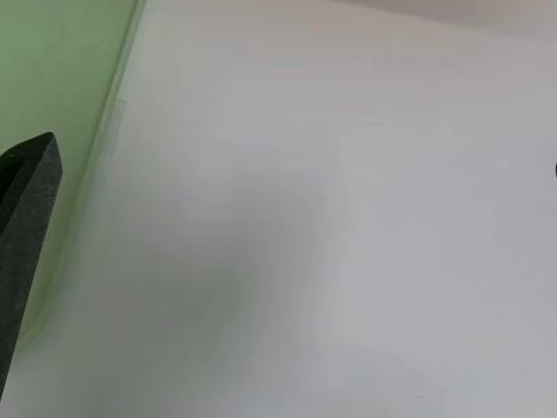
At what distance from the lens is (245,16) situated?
34.4 centimetres

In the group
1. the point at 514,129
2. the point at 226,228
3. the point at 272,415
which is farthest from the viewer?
the point at 514,129

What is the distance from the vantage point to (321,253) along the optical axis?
0.306 meters

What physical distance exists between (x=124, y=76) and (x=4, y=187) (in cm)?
23.5

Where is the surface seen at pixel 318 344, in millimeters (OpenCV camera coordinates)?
(17, 60, 292)

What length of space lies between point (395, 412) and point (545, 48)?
210 millimetres

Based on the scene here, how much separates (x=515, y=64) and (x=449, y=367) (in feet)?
0.543

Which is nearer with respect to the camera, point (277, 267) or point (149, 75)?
point (277, 267)

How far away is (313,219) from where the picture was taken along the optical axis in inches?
12.24

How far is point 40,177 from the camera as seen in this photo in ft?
0.353

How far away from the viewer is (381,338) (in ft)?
0.972

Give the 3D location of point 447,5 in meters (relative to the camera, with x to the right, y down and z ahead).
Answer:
(0.093, -0.112, 0.360)

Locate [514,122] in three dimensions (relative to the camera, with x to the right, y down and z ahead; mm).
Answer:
(121, -45, 340)

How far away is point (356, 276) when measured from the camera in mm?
304

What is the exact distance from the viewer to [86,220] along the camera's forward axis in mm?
299

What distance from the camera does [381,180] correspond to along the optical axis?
0.321m

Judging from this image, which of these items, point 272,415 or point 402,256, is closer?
point 272,415

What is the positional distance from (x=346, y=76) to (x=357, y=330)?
0.130m

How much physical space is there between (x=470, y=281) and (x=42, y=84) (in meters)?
0.226

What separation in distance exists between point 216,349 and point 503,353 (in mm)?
128

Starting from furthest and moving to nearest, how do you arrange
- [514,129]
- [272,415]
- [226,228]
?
[514,129] > [226,228] > [272,415]

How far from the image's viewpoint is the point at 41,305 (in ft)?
0.928
